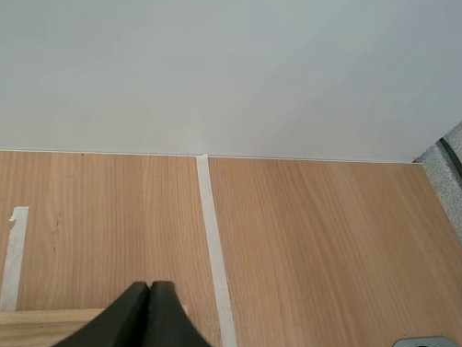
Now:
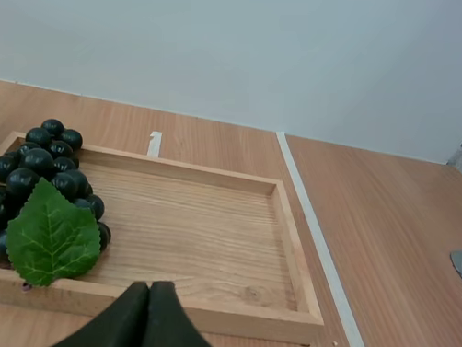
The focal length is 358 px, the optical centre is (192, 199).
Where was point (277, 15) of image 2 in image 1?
[168, 24]
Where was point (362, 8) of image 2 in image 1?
[309, 4]
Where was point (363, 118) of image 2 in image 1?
[311, 130]
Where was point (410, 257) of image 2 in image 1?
out of view
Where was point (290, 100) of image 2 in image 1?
[210, 122]
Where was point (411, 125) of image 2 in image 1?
[374, 132]
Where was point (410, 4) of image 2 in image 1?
out of view
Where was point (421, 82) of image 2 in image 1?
[393, 88]
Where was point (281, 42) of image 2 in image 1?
[183, 59]
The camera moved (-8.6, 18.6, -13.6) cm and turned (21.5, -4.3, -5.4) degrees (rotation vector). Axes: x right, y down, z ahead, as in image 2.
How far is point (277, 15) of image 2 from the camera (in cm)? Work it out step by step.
Match in image 1: (168, 24)
Lens distortion: small
Without the rotation = (168, 24) rotated by (-21.5, 4.3, 5.4) degrees = (205, 170)
Parallax in y = 170 − 15 = 155 px
Pixels from centre = 170 − 199 = -29 px
Depth = (focal length × move down − pixels from centre × move ahead) / parallax = (358 × 18.6 − (-29) × (-13.6)) / 155 = (6658.8 − 394.4) / 155 = 6264.4 / 155 = 40.4 cm
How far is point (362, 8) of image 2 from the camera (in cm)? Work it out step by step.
Match in image 1: (309, 4)
Lens distortion: small
Without the rotation = (309, 4) rotated by (-21.5, 4.3, 5.4) degrees = (335, 163)
Parallax in y = 163 − 8 = 155 px
Pixels from centre = 163 − 199 = -36 px
Depth = (focal length × move down − pixels from centre × move ahead) / parallax = (358 × 18.6 − (-36) × (-13.6)) / 155 = (6658.8 − 489.6) / 155 = 6169.2 / 155 = 39.8 cm
